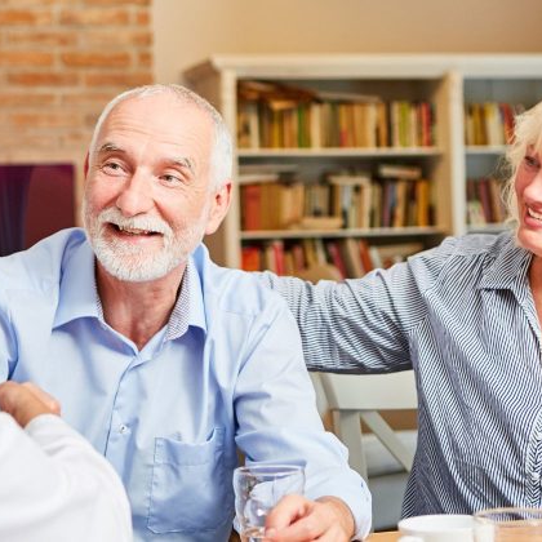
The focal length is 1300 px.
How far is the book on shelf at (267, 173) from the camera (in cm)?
619.5
